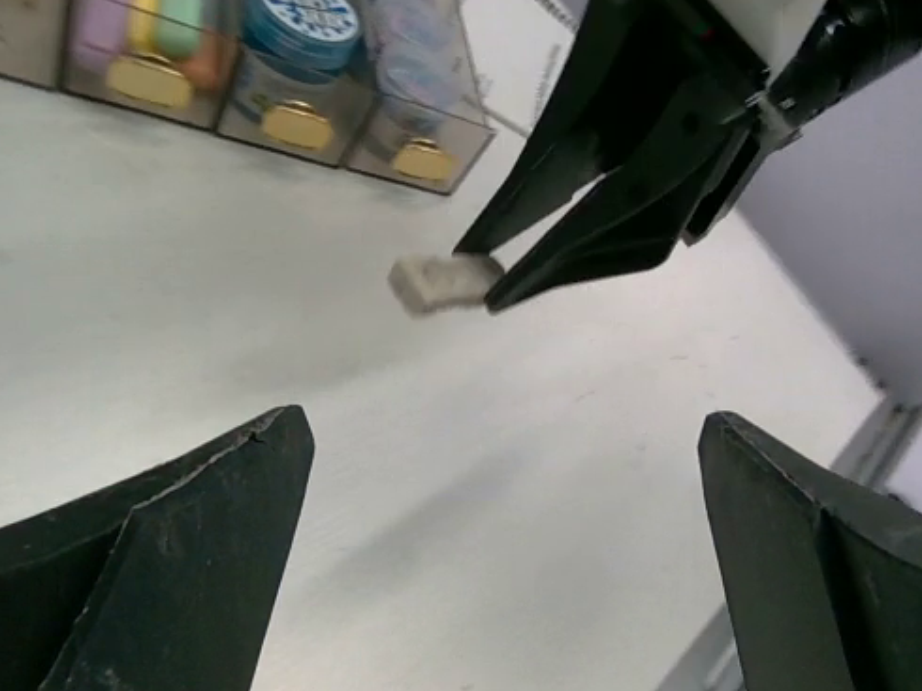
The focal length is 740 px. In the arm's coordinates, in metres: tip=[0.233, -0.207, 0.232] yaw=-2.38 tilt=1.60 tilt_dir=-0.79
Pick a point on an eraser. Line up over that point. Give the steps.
Eraser: at (426, 283)
Going straight down, the gripper lands at: (207, 689)
Offset right in the picture ≈ 0.011 m
Offset up in the picture ≈ 0.115 m
Picture right, in the arm's axes = (cos(yaw), sin(yaw)) = (cos(-2.38), sin(-2.38)) = (-0.724, -0.690)
Picture up, in the arm's axes = (-sin(yaw), cos(yaw)) = (0.690, -0.724)
Move = offset right × picture right + offset up × picture up = 0.011 × (-0.724, -0.690) + 0.115 × (0.690, -0.724) = (0.071, -0.091) m
Goal = tip + move = (0.233, -0.207) + (0.071, -0.091) = (0.304, -0.298) m
Distance to move = √(0.071² + (-0.091)²) = 0.115 m
Lined up before moving (within 0.02 m)? 0.115 ≥ 0.02, so no
